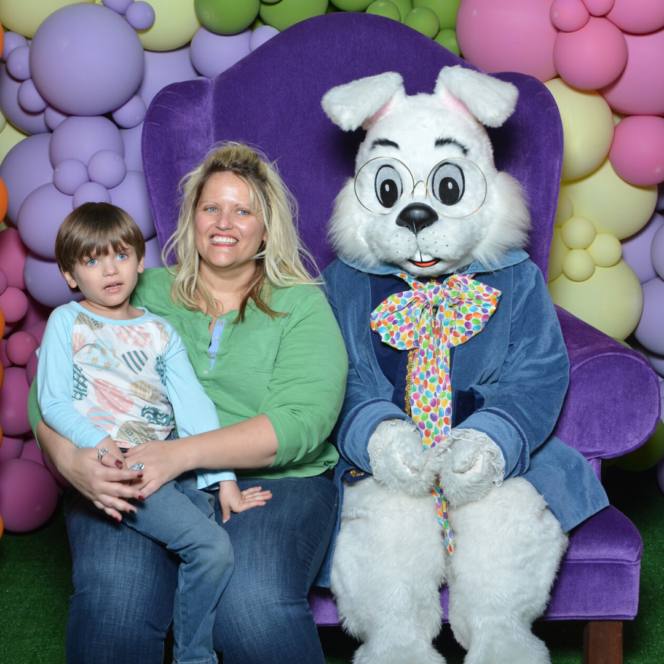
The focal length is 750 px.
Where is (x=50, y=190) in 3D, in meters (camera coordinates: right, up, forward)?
(-0.85, 0.42, 2.25)

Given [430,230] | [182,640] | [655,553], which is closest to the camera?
[182,640]

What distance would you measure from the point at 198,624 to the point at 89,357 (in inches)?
21.1

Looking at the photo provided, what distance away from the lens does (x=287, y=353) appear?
1.54 m

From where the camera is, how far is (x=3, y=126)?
2.53 metres

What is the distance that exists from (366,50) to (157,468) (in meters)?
1.23

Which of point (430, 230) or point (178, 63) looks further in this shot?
point (178, 63)

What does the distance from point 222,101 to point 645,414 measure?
1.31m

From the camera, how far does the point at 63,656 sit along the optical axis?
5.93 ft

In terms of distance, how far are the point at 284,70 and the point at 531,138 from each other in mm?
664

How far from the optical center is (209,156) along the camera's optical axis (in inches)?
67.7

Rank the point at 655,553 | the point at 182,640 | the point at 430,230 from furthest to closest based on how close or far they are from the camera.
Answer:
1. the point at 655,553
2. the point at 430,230
3. the point at 182,640

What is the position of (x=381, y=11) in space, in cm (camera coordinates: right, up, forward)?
(15, 99, 233)

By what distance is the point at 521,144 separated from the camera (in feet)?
6.27

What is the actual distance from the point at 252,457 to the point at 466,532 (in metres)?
0.44

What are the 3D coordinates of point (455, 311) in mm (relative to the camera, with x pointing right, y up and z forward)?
(273, 46, 1657)

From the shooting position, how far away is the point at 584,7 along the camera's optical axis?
2121 millimetres

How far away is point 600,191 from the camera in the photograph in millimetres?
2398

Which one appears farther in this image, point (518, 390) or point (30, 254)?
point (30, 254)

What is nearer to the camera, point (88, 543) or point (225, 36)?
point (88, 543)

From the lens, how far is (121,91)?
2.28m

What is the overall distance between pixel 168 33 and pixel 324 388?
58.3 inches

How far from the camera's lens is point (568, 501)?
152 centimetres
